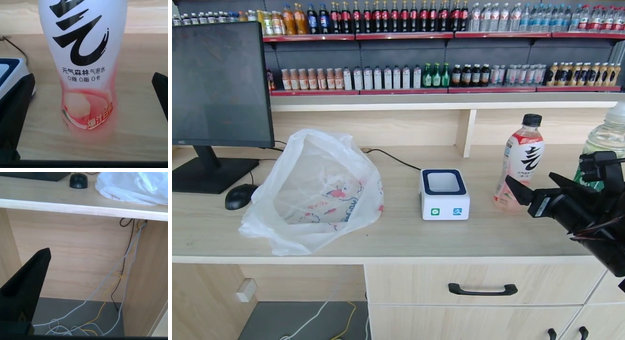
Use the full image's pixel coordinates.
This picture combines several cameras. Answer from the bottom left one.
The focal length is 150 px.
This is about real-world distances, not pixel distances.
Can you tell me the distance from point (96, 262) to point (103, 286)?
0.224 meters

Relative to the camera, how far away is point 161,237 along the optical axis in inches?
21.56

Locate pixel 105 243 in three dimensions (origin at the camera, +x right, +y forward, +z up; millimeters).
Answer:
(127, 882, 70)

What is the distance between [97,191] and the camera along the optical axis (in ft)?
1.305

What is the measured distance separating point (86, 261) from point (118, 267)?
0.212 metres

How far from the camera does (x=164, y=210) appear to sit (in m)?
0.303

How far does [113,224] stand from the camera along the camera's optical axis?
0.811m

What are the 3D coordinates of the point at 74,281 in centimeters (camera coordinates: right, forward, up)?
(-6.4, 108.8, -18.0)

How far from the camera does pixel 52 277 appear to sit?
109.1 cm

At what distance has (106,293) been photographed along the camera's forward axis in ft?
3.701

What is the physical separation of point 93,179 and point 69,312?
909mm

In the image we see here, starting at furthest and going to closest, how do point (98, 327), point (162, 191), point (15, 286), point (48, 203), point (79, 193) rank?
1. point (98, 327)
2. point (79, 193)
3. point (48, 203)
4. point (162, 191)
5. point (15, 286)

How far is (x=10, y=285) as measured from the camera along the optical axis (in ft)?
0.288

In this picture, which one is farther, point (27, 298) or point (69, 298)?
point (69, 298)

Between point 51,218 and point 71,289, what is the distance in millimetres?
551

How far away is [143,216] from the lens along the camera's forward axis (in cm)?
30.2

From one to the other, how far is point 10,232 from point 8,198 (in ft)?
2.023

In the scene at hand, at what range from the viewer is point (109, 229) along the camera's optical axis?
830 mm

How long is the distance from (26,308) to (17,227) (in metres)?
0.883

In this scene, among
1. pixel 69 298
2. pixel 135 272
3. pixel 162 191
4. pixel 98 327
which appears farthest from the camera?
pixel 69 298

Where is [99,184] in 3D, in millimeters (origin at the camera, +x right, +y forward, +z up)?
(40, 390, 184)

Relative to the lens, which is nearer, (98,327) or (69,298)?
(98,327)
